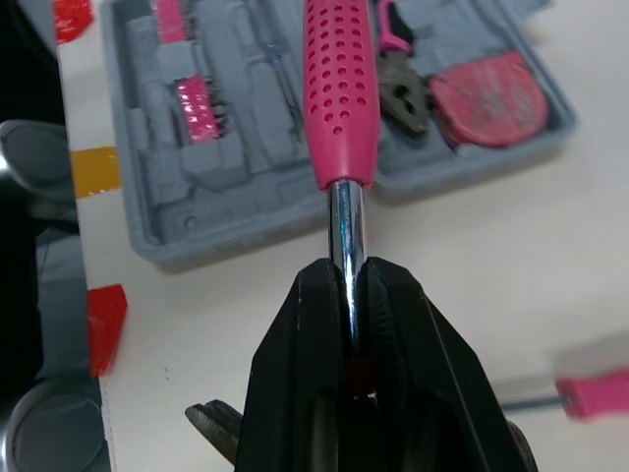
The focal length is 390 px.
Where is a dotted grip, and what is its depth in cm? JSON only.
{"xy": [341, 113], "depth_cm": 10.4}
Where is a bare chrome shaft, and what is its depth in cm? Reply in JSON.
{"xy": [346, 206], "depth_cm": 9.8}
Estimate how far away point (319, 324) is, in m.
0.067
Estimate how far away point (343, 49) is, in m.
0.108
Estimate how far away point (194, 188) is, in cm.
21.5
